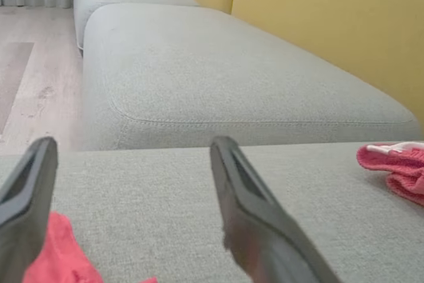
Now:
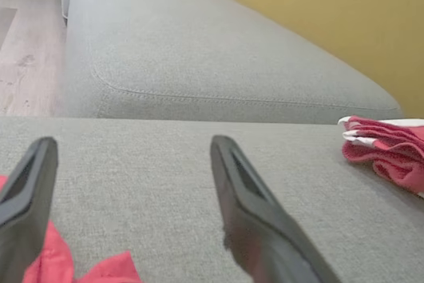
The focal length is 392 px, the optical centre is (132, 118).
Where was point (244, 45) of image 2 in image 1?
[255, 68]
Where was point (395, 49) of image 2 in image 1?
[407, 61]
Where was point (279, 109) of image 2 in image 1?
[293, 129]
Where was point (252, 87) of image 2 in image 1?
[266, 109]
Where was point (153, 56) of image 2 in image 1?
[168, 85]
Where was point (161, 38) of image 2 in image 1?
[174, 67]
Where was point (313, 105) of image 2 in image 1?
[327, 122]
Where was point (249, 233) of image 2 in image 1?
on the gripper
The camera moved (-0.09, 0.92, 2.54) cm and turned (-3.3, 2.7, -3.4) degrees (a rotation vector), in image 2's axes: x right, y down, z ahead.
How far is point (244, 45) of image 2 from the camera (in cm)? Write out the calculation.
In image 1: (255, 68)
Lens distortion: small
Without the rotation = (255, 68) rotated by (3.3, -2.7, 3.4) degrees = (239, 53)
Shift in y = 53 - 45 = 8 px, too small to triangulate
Depth by eye: about 70.5 cm
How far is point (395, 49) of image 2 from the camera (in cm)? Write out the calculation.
In image 1: (407, 61)
Lens distortion: too large to triangulate
Depth by eye: about 75.2 cm
